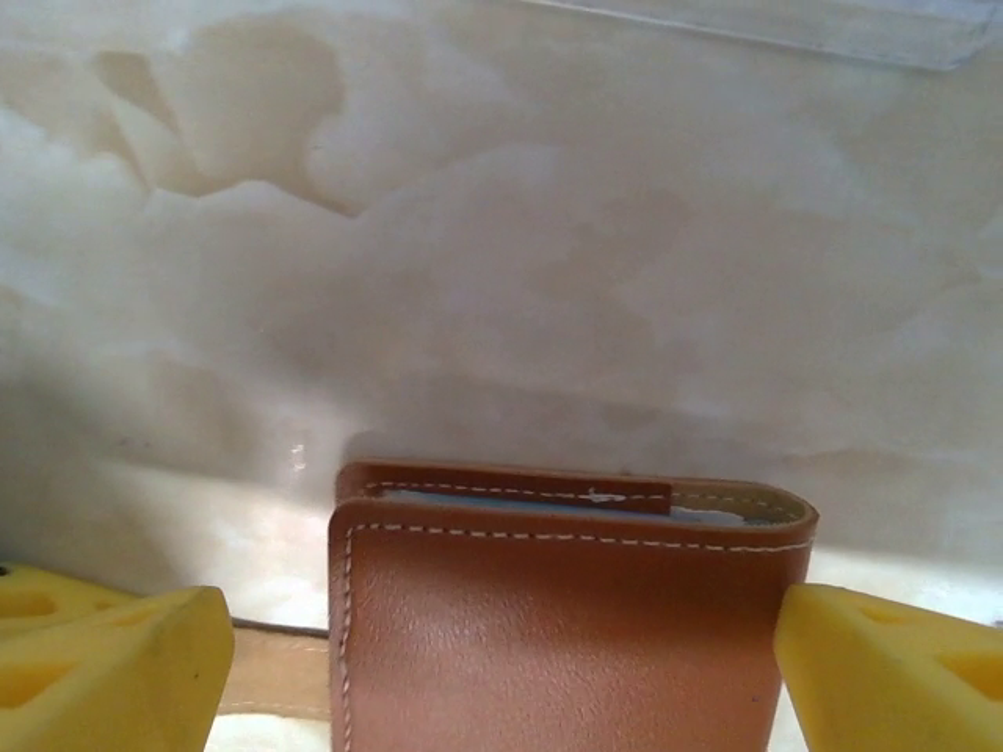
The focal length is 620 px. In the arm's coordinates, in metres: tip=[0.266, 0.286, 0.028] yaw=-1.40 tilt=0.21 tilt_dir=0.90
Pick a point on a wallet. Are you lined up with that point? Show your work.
Wallet: pixel (521, 610)
Going straight down, the gripper lands at: (507, 609)
Offset right in the image ≈ 0.002 m
Offset up in the image ≈ 0.001 m
Image right, in the arm's axes = (cos(yaw), sin(yaw)) = (cos(-1.40), sin(-1.40)) = (0.170, -0.985)
Image up, in the arm's axes = (-sin(yaw), cos(yaw)) = (0.985, 0.170)
Move = offset right × image right + offset up × image up = 0.002 × (0.170, -0.985) + 0.001 × (0.985, 0.170) = (0.001, -0.002) m
Goal = tip + move = (0.266, 0.286) + (0.001, -0.002) = (0.267, 0.284) m
Distance to move = √(0.001² + (-0.002)²) = 0.002 m
Lined up (within 0.02 m)? 0.002 < 0.02, so yes
